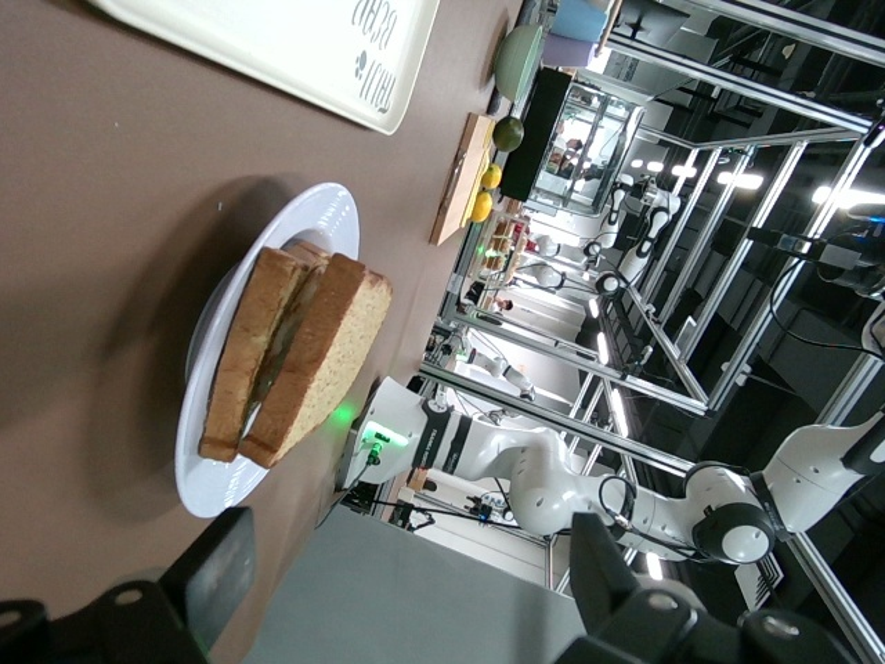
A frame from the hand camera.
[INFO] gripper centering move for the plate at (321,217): 6.6 cm left and 12.1 cm up
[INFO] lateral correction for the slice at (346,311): 4.0 cm left
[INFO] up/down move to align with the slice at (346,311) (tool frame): 6.6 cm up
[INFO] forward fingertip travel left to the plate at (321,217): 17.3 cm
